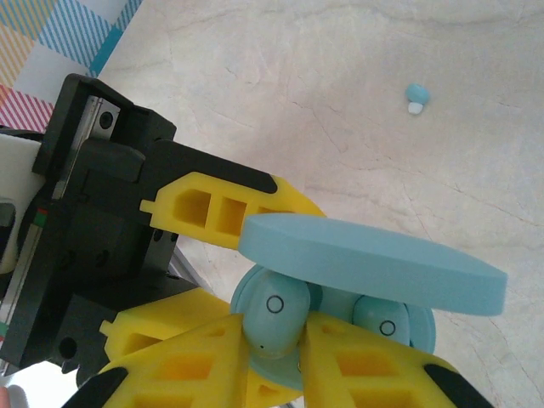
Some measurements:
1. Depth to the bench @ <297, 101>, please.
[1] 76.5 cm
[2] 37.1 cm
2
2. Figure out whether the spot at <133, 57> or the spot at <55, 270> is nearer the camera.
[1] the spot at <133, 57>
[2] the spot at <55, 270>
2
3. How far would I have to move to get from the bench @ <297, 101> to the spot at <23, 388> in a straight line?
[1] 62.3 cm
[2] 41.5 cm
1
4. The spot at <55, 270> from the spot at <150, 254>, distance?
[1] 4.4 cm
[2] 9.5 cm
1
